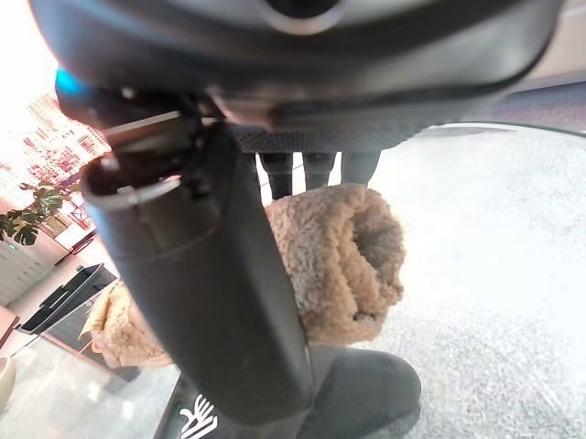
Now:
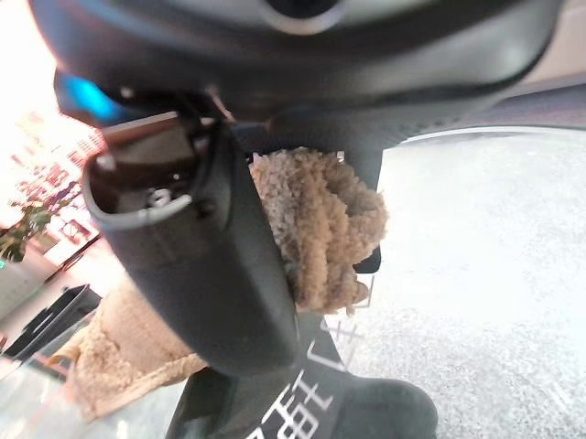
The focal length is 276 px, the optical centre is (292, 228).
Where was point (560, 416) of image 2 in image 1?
[534, 390]
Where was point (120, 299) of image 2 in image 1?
hidden
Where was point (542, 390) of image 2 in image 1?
[519, 367]
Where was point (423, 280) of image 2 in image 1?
[417, 267]
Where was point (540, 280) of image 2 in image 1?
[527, 269]
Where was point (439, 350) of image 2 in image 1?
[428, 331]
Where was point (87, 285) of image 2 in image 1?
[101, 264]
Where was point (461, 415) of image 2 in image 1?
[444, 388]
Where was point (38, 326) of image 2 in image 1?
[55, 303]
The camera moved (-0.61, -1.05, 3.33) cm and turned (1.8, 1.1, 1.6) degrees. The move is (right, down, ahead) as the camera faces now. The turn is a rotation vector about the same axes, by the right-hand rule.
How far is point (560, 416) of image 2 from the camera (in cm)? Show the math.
Same point in image 1: (534, 390)
Lens distortion: too large to triangulate
Depth ~ 31.9 cm
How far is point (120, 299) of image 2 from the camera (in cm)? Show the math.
Same point in image 1: hidden, so can't triangulate
Depth ~ 14.1 cm
